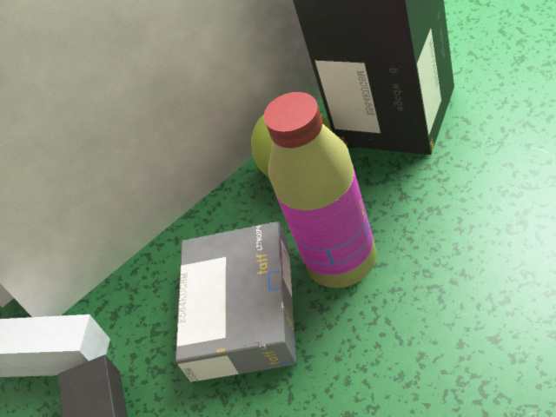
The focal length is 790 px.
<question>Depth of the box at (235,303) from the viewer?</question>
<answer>0.490 m or so.</answer>
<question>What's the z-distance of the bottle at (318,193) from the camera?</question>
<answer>That's 0.441 m.</answer>
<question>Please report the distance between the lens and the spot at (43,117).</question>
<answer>0.473 m.</answer>
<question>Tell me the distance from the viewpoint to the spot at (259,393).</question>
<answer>Its depth is about 0.479 m.</answer>
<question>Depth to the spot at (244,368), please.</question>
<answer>0.485 m from the camera.</answer>
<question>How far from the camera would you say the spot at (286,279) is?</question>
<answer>Around 0.508 m.</answer>
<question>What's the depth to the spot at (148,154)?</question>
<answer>I'd say 0.540 m.</answer>
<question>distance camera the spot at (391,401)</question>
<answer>I'd say 0.453 m.</answer>
